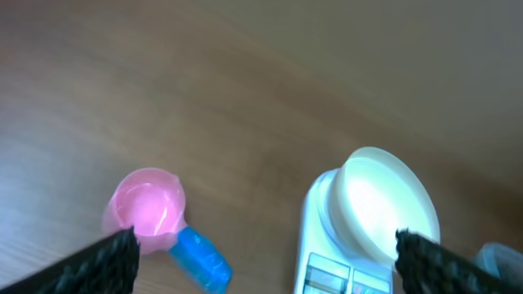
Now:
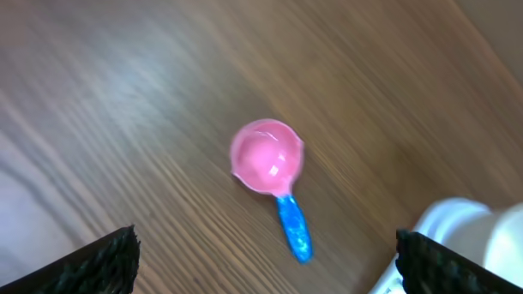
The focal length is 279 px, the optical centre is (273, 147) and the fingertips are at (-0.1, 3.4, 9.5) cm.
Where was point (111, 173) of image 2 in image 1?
out of view
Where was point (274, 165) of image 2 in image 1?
[165, 207]
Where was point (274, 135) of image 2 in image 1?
[151, 182]
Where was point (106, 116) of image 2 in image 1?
out of view
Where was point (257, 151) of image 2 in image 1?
[142, 204]
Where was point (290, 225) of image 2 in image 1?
[198, 254]
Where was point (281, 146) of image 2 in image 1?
[161, 188]
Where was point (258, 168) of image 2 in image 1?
[150, 219]
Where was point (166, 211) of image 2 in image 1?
out of view
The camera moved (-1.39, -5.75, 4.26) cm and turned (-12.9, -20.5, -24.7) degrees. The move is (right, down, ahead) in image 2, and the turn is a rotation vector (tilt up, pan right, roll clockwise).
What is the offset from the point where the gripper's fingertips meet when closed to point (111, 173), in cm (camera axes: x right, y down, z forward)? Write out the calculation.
Match in image 1: out of view, so can't triangulate
Depth ≈ 26.8 cm
Right of the camera = (x - centre x) * depth / focal length = (111 - 273) * 26.8 / 279 = -15.6 cm
Down from the camera = (y - centre y) * depth / focal length = (173 - 147) * 26.8 / 279 = 2.5 cm
From the fingertips = (right, down, depth) - fingertips = (-15.6, 2.5, 26.8) - (-0.1, 3.4, 9.5) = (-15.5, -0.9, 17.3) cm
If I closed now, would that point be between the fingertips? no
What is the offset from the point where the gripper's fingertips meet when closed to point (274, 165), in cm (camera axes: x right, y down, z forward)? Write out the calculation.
Match in image 1: (165, 207)
Lens distortion: small
With the camera's turn undone = (165, 207) rotated by (12.9, 20.5, 24.7) degrees = (267, 117)
Shift in y = 117 - 165 = -48 px
Pixels from centre = 117 - 147 = -30 px
Depth = (focal length * move down - pixels from centre * move ahead) / shift = (279 * (-5.75) - (-30) * 4.26) / (-48) = (-1604.25 - (-127.8)) / (-48) = -1476.45 / (-48) = 30.8 cm
Right of the camera = (x - centre x) * depth / focal length = (274 - 273) * 30.8 / 279 = 0.1 cm
Down from the camera = (y - centre y) * depth / focal length = (165 - 147) * 30.8 / 279 = 2.0 cm
From the fingertips = (right, down, depth) - fingertips = (0.1, 2.0, 30.8) - (-0.1, 3.4, 9.5) = (0.2, -1.4, 21.3) cm
If I closed now, would that point be between the fingertips? no
